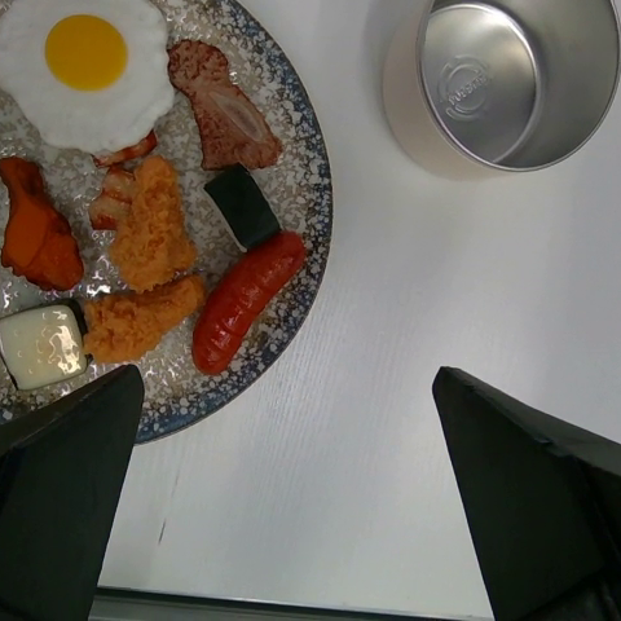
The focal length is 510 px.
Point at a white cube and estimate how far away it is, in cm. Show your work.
Position in the image: (39, 344)
Edges: (2, 359), (87, 331)
Size in the image = √((87 - 2)² + (359 - 331)²) = 89 px
True size ≈ 4.5 cm
Depth = focal length · true size / size in the image = 510 · 4.5 / 89 = 25.8 cm
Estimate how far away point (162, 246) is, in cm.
25.1
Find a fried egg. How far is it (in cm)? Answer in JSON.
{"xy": [83, 58], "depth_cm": 25.1}
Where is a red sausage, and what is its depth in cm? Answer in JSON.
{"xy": [247, 302], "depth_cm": 27.8}
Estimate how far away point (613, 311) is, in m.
0.36
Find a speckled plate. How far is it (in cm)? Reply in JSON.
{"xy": [309, 194], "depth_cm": 29.5}
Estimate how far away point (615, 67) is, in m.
0.27
